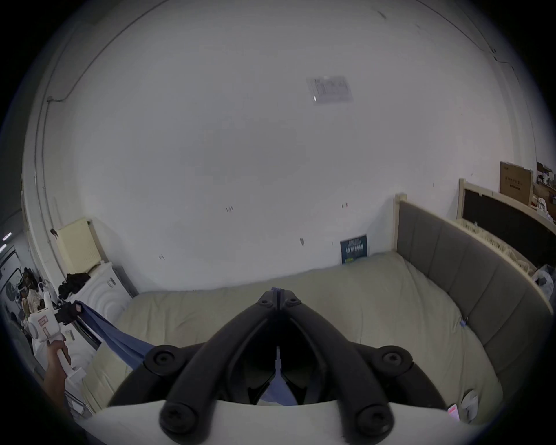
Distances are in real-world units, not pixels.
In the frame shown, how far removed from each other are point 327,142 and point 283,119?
0.796 feet

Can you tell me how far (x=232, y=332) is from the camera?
2.43 inches

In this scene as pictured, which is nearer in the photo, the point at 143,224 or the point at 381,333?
the point at 381,333

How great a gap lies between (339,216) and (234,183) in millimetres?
593

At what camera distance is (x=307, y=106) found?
681 millimetres

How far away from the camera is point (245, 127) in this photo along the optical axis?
0.718 m

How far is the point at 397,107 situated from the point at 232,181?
105.9 cm

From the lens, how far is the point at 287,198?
0.840 metres

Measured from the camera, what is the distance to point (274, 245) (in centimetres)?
92.8

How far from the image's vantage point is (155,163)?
29.81 inches

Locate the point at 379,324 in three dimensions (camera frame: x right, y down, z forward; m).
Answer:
(0.383, 0.387, 0.468)

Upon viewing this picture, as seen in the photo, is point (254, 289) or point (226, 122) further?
point (254, 289)

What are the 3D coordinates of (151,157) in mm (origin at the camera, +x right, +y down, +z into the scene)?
(-761, -393, 743)

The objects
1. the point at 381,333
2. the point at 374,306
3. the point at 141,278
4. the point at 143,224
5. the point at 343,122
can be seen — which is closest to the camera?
the point at 381,333

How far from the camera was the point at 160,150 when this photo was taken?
0.736 meters

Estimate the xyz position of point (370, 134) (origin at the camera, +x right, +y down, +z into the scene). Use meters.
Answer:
(0.495, -0.472, 0.714)

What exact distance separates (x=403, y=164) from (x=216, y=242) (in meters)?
1.211

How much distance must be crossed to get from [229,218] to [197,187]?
0.250 m

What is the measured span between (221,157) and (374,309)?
0.999 meters

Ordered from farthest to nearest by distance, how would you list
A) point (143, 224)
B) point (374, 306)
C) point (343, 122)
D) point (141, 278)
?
point (141, 278)
point (143, 224)
point (343, 122)
point (374, 306)

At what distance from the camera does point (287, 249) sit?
3.065 feet

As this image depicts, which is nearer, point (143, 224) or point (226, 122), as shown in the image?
point (226, 122)

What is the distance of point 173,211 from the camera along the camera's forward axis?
0.859 m
